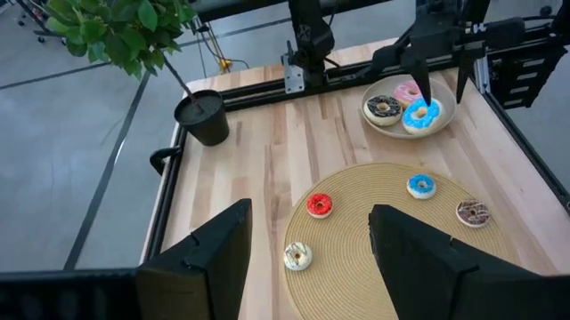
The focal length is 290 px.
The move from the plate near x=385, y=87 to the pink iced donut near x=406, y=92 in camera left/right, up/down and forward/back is 4 centimeters right, 2 centimeters down and 4 centimeters back.
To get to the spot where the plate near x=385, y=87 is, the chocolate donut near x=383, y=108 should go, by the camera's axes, 2 centimeters right, 6 centimeters up and 5 centimeters forward.
